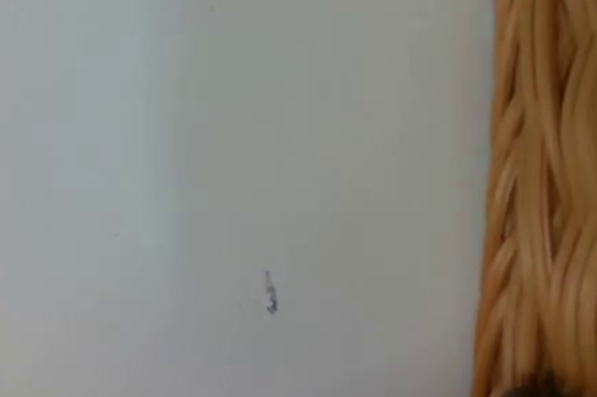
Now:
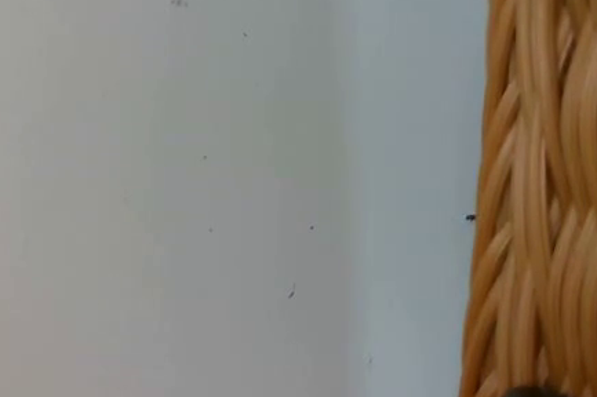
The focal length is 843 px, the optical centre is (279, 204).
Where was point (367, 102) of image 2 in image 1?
out of view
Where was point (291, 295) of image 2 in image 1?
out of view
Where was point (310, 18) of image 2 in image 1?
out of view
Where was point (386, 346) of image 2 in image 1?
out of view
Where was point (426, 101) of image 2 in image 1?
out of view
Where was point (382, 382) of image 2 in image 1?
out of view
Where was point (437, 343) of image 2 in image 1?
out of view
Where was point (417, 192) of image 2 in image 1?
out of view
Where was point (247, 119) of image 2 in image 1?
out of view
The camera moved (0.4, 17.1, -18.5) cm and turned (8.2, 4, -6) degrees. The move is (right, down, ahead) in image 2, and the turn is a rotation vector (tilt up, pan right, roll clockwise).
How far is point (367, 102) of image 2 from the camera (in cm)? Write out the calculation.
Match in image 1: out of view, so can't triangulate
Estimated depth ≈ 34.4 cm
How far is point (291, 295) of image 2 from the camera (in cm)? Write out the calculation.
Match in image 1: out of view, so can't triangulate
Estimated depth ≈ 32.0 cm
